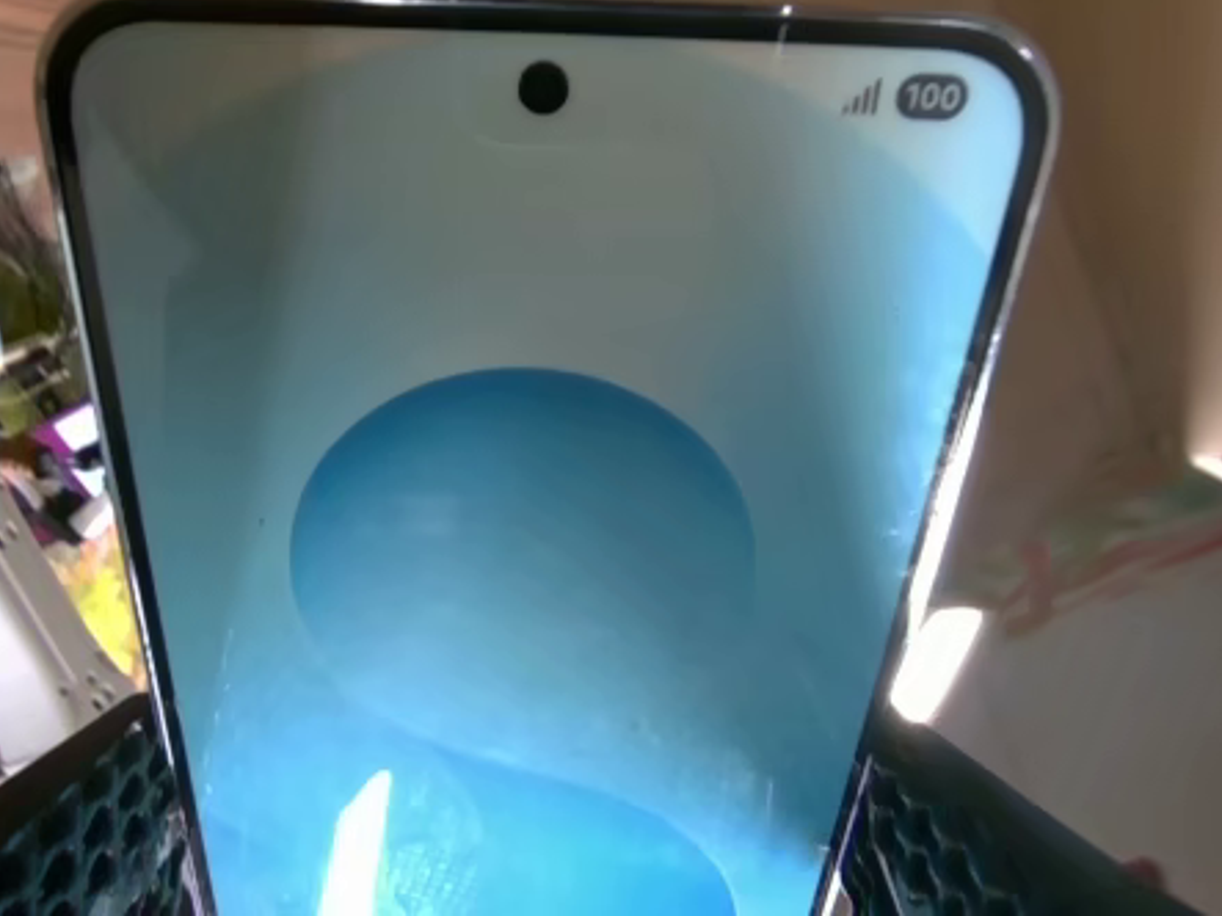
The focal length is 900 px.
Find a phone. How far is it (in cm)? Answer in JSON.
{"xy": [550, 266], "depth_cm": 6.5}
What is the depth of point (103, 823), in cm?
7.6
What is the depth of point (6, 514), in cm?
45.7
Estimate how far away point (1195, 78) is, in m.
0.60
